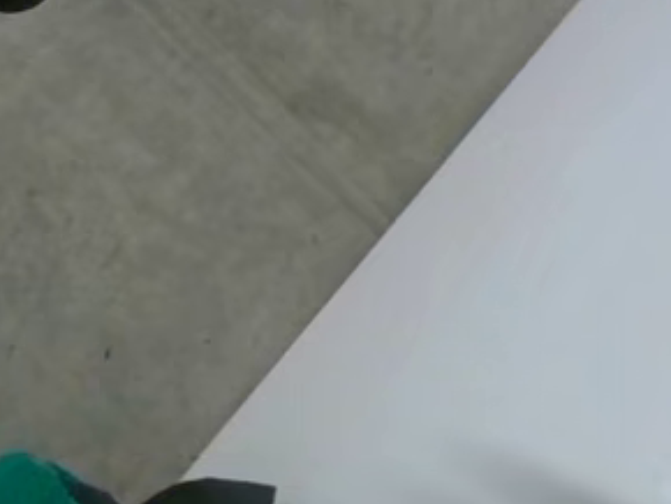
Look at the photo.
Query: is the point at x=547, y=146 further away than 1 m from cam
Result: No.
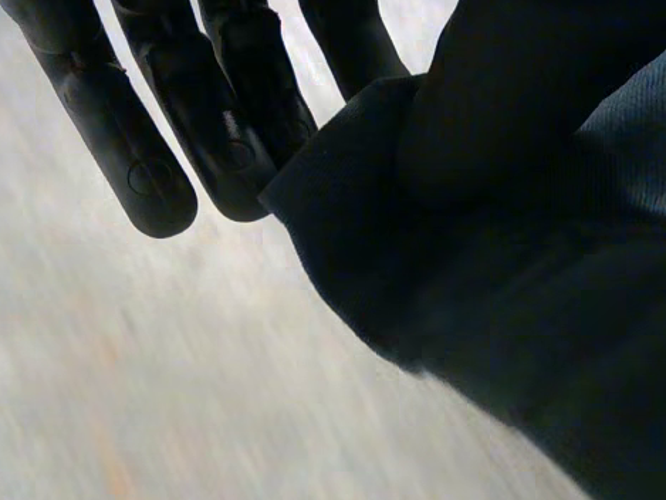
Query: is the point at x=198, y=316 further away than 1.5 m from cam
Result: No.
